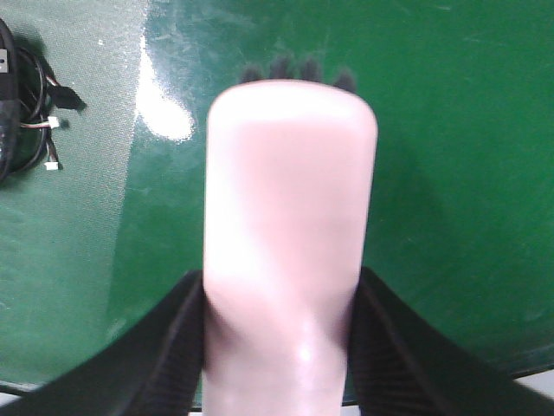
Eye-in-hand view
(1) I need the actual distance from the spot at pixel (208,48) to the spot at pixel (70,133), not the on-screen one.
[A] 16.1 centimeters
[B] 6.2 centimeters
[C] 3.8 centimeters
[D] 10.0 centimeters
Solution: [D] 10.0 centimeters
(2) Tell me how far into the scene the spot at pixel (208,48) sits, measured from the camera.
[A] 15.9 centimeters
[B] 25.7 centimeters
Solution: [B] 25.7 centimeters
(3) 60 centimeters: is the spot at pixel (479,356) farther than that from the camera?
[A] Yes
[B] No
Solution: [B] No
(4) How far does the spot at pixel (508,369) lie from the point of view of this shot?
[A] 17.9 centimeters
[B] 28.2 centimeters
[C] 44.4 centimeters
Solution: [B] 28.2 centimeters
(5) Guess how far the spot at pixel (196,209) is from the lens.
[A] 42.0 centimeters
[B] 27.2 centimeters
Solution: [B] 27.2 centimeters
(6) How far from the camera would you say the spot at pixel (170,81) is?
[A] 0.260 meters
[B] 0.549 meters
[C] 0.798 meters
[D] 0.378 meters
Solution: [A] 0.260 meters
